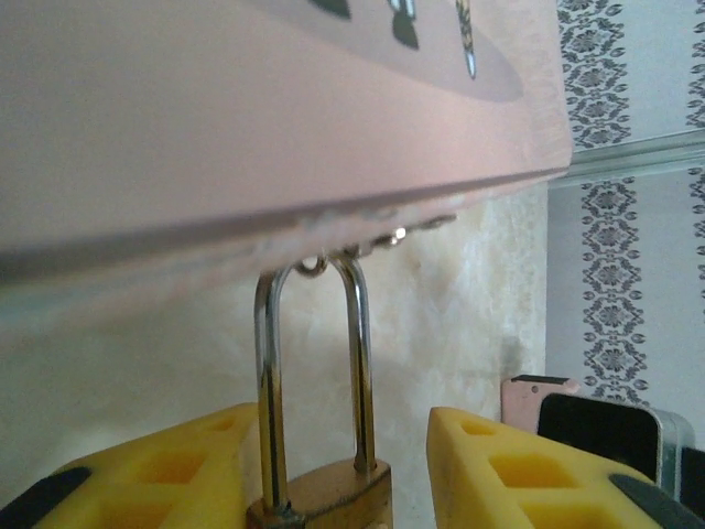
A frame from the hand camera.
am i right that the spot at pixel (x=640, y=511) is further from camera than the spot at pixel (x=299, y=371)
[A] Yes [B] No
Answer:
[B] No
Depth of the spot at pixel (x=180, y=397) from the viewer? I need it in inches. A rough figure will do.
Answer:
5 in
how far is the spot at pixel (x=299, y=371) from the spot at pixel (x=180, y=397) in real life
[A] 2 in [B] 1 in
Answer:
[A] 2 in
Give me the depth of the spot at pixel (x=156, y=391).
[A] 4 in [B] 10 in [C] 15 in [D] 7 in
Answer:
[A] 4 in
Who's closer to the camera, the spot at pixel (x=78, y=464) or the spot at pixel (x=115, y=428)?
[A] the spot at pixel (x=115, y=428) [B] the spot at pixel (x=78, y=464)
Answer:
[B] the spot at pixel (x=78, y=464)
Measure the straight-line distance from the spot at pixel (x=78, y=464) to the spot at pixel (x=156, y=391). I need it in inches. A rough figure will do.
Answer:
2 in
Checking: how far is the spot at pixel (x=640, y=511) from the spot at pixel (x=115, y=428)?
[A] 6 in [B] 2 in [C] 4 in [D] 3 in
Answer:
[C] 4 in
